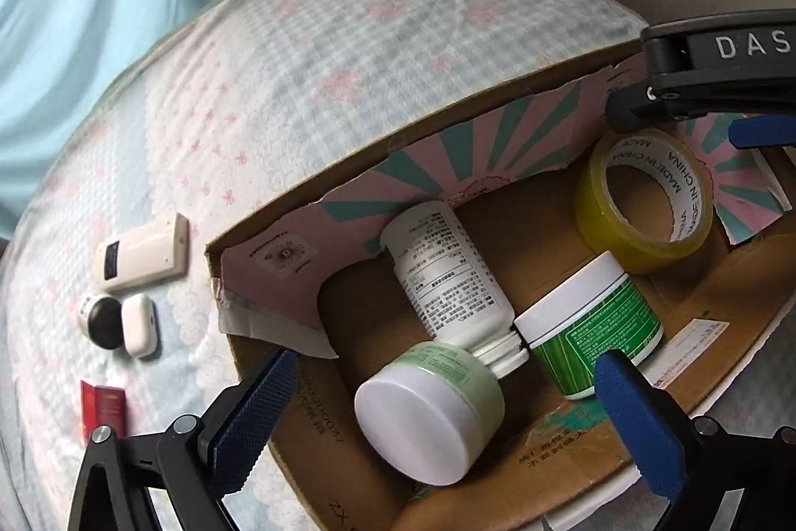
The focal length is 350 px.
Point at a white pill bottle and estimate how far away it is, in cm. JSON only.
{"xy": [447, 278], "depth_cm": 18.6}
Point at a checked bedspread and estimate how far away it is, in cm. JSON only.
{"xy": [333, 43], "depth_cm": 30.9}
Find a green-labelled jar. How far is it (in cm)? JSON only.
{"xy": [596, 324], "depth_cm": 15.4}
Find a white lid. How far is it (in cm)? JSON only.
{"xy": [430, 416], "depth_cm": 14.7}
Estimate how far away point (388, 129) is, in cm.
27.0
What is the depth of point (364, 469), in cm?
16.0
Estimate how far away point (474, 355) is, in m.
0.181
